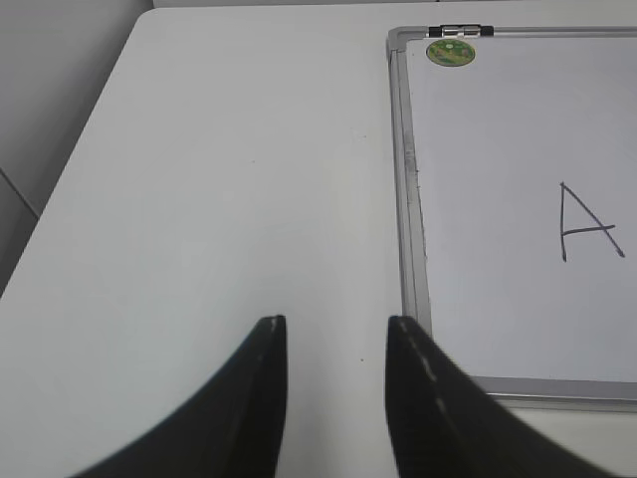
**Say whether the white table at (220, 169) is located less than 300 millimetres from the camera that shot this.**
no

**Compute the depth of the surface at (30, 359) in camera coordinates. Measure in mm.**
361

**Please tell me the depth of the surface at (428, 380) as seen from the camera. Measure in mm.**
86

